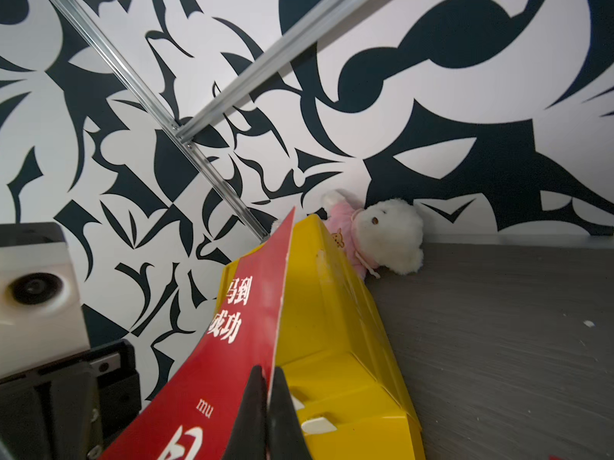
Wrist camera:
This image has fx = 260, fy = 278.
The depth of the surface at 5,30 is 17.9 in.
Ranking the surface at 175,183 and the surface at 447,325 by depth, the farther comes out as the surface at 175,183.
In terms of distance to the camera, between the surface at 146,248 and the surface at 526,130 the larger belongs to the surface at 146,248.
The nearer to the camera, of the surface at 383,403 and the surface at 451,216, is the surface at 383,403.
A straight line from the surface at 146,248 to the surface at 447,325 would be 27.6 in long.
